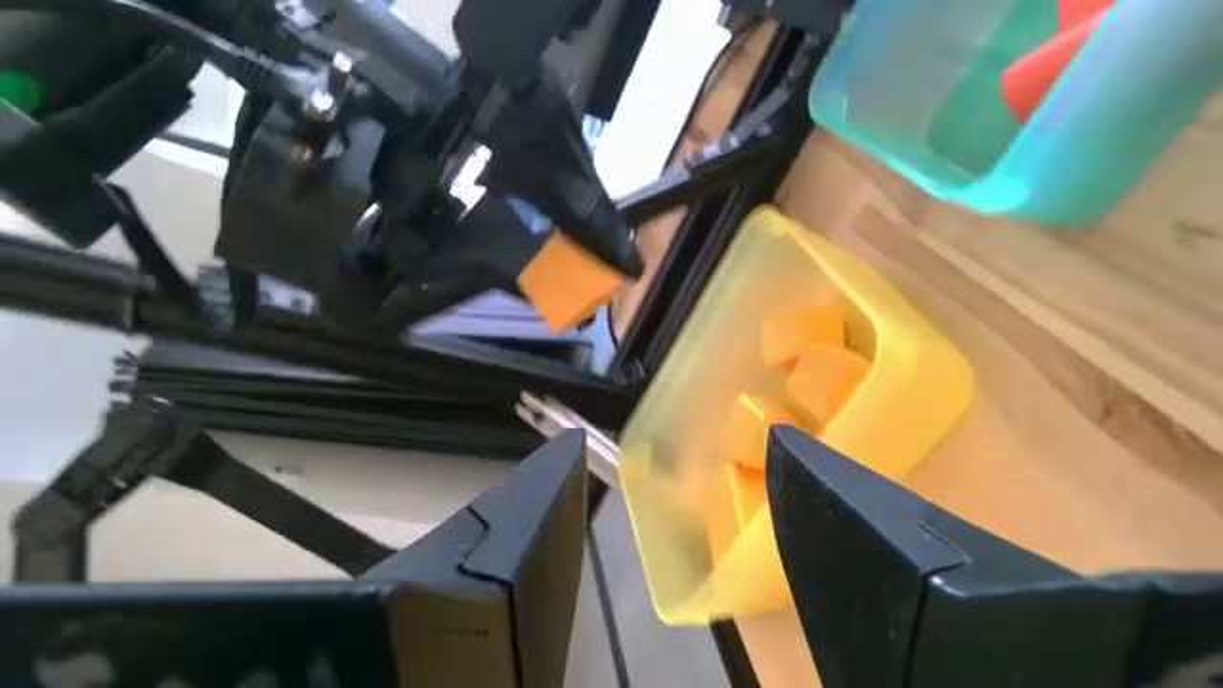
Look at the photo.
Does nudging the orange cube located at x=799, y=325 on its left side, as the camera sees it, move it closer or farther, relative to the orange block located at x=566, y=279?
farther

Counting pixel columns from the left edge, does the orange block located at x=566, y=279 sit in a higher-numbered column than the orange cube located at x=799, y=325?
no

